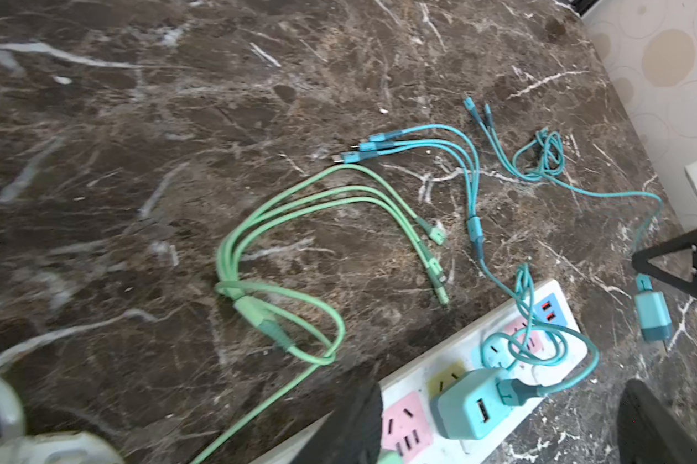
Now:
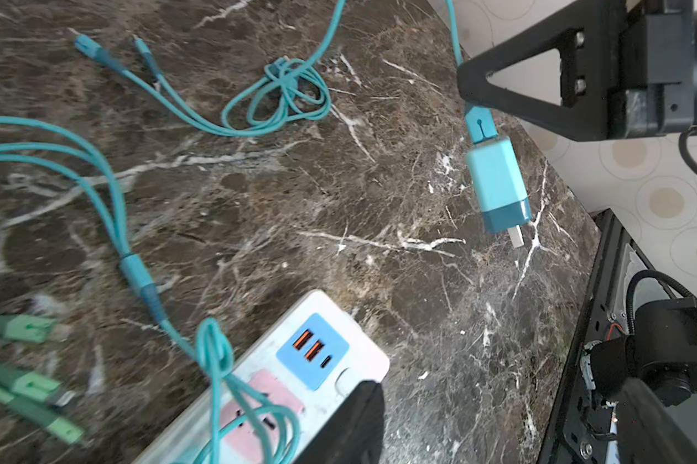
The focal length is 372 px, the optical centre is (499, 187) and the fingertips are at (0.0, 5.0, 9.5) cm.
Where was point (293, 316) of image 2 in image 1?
[543, 288]
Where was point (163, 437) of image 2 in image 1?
[483, 321]
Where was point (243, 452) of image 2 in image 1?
[538, 344]
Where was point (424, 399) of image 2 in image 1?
[592, 398]
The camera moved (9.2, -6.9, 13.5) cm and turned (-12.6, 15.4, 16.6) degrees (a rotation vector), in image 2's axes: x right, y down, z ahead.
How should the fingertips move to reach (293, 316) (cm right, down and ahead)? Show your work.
In image 1: (543, 288)
Lens distortion: small
With the camera's turn undone = (543, 288) rotated by (12.6, -15.4, -16.6) degrees = (458, 202)
Parallax in x = 458 - 293 = 165 px
Pixels from centre = 458 - 499 = -41 px
Depth = (focal length * move right - pixels from centre * move ahead) / parallax = (372 * 9.2 - (-41) * 13.5) / 165 = (3422.4 - (-553.5)) / 165 = 3975.9 / 165 = 24.1 cm
Right of the camera ~ -13.3 cm
Down from the camera ~ 7.8 cm
Offset = (right, down, depth) - fingertips = (-13.3, 7.8, 24.1) - (0.0, 5.0, 9.5) = (-13.3, 2.8, 14.6) cm
Between the fingers? no
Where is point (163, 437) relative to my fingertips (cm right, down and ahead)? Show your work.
In image 1: (483, 321)
Lens distortion: small
With the camera's turn undone = (483, 321) rotated by (12.6, -15.4, -16.6) degrees = (411, 251)
Parallax in x = 411 - 163 = 248 px
Pixels from centre = 411 - 499 = -88 px
Depth = (focal length * move right - pixels from centre * move ahead) / parallax = (372 * 9.2 - (-88) * 13.5) / 248 = (3422.4 - (-1188)) / 248 = 4610.4 / 248 = 18.6 cm
Right of the camera ~ -16.9 cm
Down from the camera ~ 11.8 cm
Offset = (right, down, depth) - fingertips = (-16.9, 11.8, 18.6) - (0.0, 5.0, 9.5) = (-16.9, 6.8, 9.1) cm
Between the fingers? no
